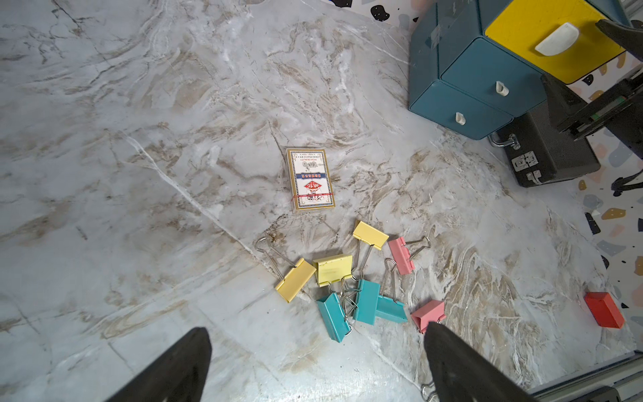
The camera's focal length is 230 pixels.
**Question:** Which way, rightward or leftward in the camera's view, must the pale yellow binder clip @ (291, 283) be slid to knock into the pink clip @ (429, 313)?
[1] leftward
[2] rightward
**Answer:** [2]

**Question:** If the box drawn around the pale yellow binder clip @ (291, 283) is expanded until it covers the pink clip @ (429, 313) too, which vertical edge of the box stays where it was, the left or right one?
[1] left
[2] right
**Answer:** [1]

